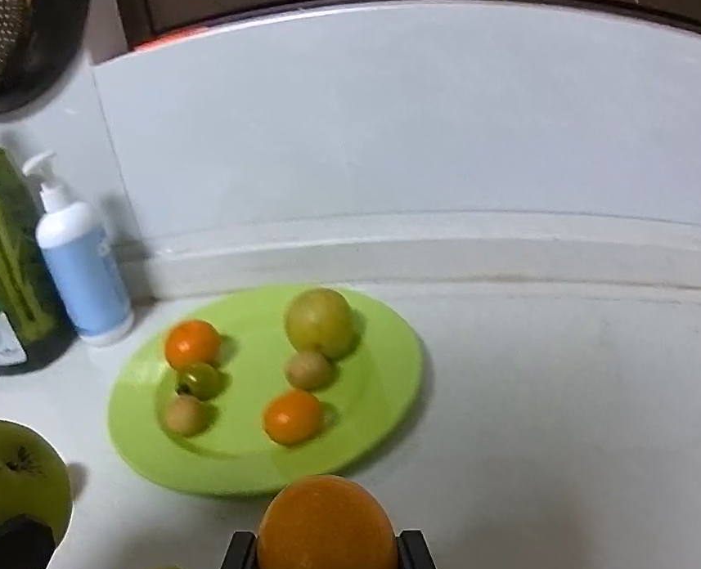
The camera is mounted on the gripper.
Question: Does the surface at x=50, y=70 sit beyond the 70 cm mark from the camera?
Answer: no

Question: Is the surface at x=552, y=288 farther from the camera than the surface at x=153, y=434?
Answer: yes

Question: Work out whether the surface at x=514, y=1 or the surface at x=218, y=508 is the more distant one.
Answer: surface at x=514, y=1

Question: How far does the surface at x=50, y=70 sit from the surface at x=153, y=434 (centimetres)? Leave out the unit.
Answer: 34.5

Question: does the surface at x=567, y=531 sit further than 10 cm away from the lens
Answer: yes

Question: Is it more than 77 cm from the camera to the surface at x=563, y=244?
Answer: no

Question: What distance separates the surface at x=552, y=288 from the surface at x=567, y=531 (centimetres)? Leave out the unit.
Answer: 25.6

